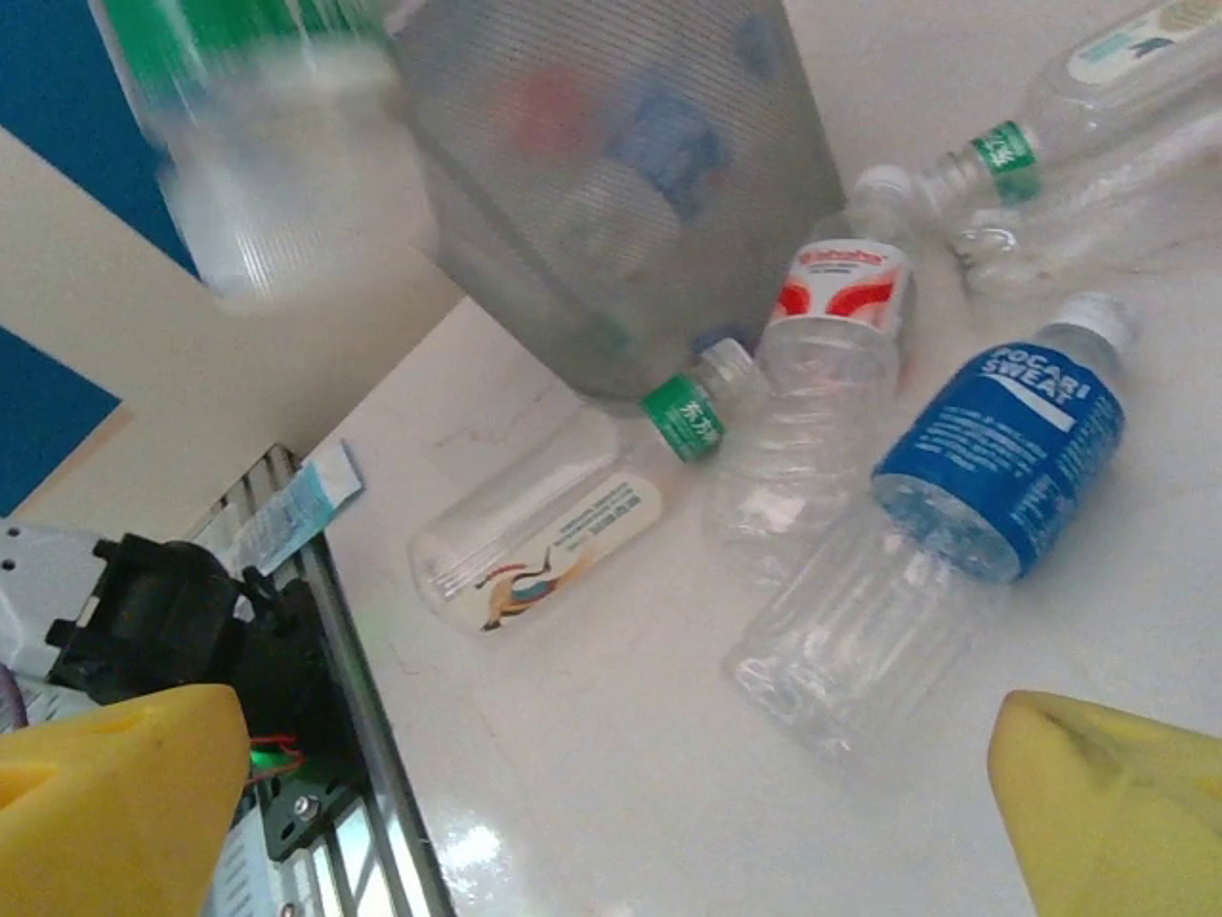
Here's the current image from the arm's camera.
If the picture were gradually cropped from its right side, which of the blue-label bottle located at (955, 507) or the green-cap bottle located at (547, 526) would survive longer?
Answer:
the green-cap bottle
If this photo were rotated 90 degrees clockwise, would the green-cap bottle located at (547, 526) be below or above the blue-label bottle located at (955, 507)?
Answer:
above
